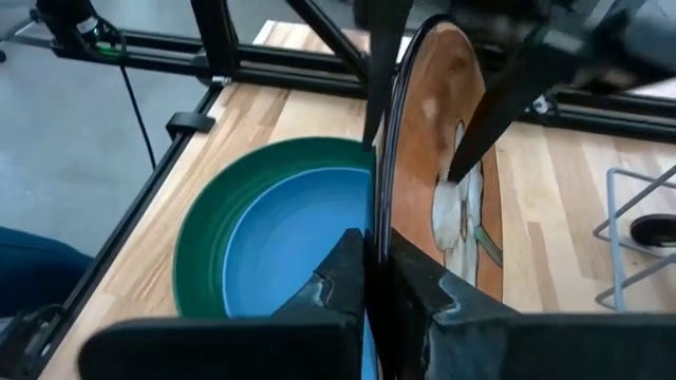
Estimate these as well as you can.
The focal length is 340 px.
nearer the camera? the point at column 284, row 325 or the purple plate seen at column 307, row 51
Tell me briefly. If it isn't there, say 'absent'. absent
